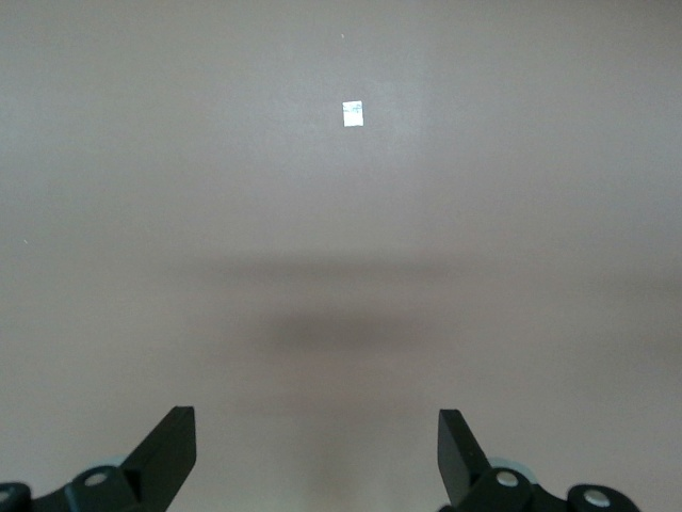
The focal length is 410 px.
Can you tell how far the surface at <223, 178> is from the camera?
54.3 cm
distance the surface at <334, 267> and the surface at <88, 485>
47.1 cm
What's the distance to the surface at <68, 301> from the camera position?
57.6 cm
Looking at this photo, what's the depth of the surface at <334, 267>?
56.6 cm
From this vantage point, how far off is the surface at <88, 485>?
10.0 cm
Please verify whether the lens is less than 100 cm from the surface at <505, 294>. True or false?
true
